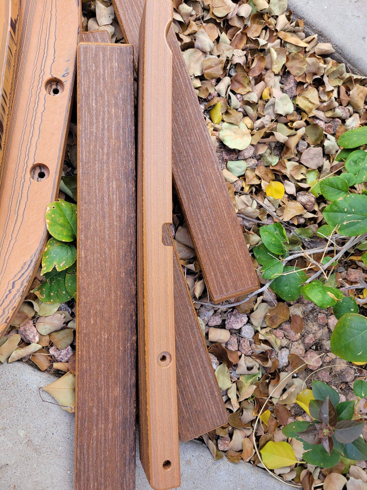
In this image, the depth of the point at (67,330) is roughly 776 millimetres.
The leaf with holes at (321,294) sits 714 millimetres from the camera.
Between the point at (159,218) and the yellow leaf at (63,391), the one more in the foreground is the point at (159,218).
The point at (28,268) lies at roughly 705 millimetres from the camera.
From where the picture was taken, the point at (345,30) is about 982 millimetres away.
